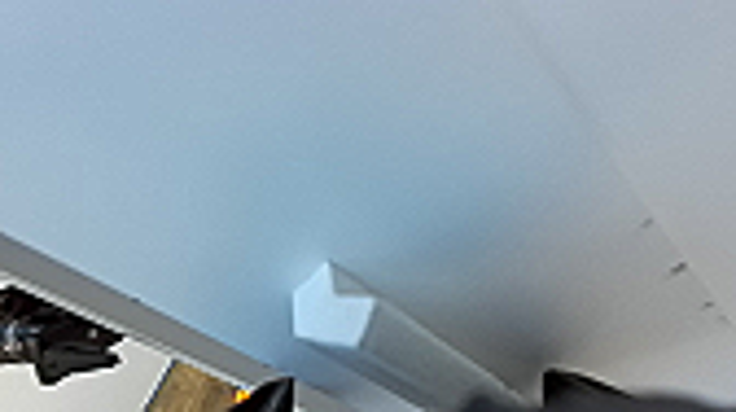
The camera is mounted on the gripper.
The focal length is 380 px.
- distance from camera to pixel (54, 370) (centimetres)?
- Estimated at 35.8 cm.
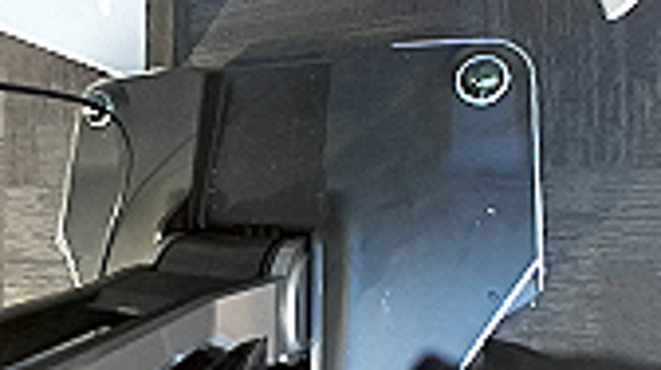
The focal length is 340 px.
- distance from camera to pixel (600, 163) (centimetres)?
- Estimated at 60.2 cm.
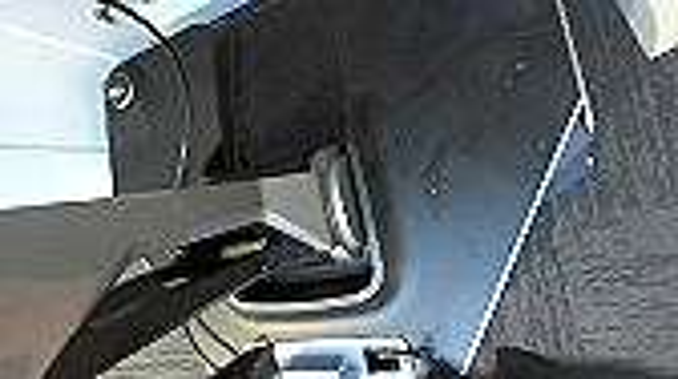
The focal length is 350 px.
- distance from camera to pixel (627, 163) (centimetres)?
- Estimated at 58.8 cm.
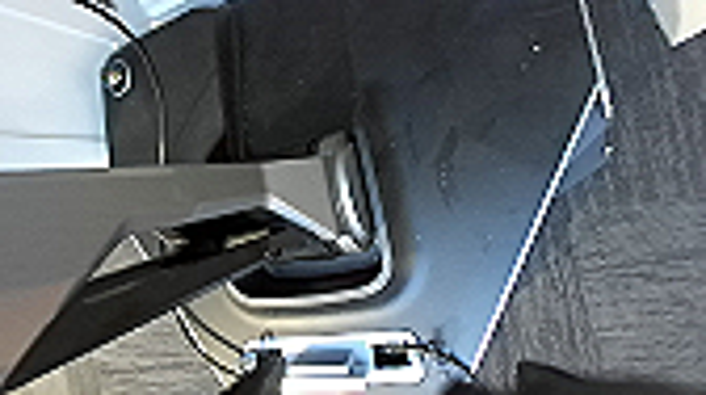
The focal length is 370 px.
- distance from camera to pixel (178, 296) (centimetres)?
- Estimated at 19.9 cm.
